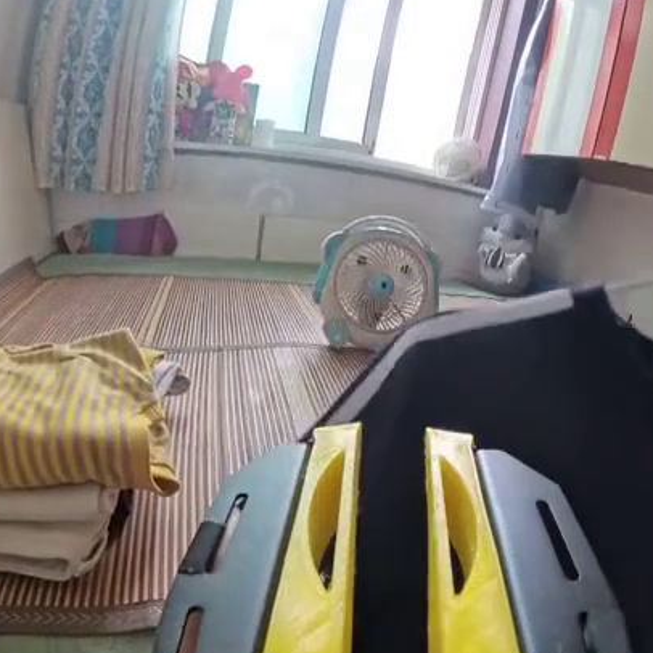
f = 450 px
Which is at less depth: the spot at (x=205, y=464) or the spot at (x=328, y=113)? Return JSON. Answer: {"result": "spot at (x=205, y=464)"}
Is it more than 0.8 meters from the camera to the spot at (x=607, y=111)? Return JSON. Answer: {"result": true}
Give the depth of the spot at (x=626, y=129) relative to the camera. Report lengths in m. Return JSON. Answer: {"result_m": 1.55}
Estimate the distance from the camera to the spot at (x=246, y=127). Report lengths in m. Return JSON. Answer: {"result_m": 2.45}
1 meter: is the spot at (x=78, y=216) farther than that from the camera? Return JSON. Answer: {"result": true}
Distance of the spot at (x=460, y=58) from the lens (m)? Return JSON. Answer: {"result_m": 2.86}
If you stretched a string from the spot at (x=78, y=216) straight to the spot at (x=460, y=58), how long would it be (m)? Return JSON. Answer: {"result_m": 2.55}
